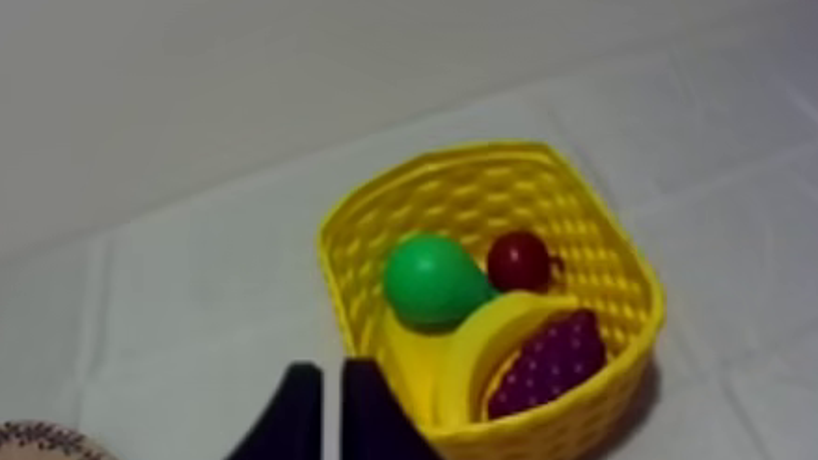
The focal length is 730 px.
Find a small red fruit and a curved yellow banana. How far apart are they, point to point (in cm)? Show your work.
Small red fruit: at (524, 265), depth ≈ 49.5 cm
Curved yellow banana: at (502, 324), depth ≈ 47.4 cm
Difference in the image plane ≈ 4.3 cm
Depth difference = 49.5 - 47.4 = 2.1 cm
Straight-line distance = √(difference in the image plane² + depth difference²) = √(4.3² + 2.1²) = 4.8 cm
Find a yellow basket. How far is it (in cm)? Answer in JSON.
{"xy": [472, 192], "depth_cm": 52.2}
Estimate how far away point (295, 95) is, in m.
0.685
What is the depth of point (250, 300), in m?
0.597
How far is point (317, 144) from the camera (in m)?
0.721
